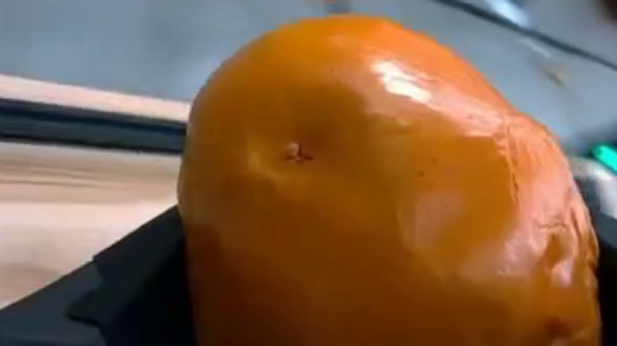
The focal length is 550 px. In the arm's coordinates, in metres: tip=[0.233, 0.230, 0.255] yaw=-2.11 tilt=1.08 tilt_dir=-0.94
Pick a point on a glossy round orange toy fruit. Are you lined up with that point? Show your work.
Glossy round orange toy fruit: pixel (378, 221)
Spot straight below the gripper: (383, 218)
Offset right in the image: about -0.026 m
Offset up in the image: about -0.018 m
Image right, in the arm's axes = (cos(yaw), sin(yaw)) = (cos(-2.11), sin(-2.11)) = (-0.513, -0.858)
Image up, in the arm's axes = (-sin(yaw), cos(yaw)) = (0.858, -0.513)
Move = offset right * image right + offset up * image up = -0.026 * (-0.513, -0.858) + (-0.018) * (0.858, -0.513) = (-0.002, 0.032) m
Goal = tip + move = (0.233, 0.230) + (-0.002, 0.032) = (0.231, 0.262) m
Distance to move = sqrt((-0.002)^2 + 0.032^2) = 0.032 m
Lined up (within 0.02 m)? 0.032 >= 0.02, so no
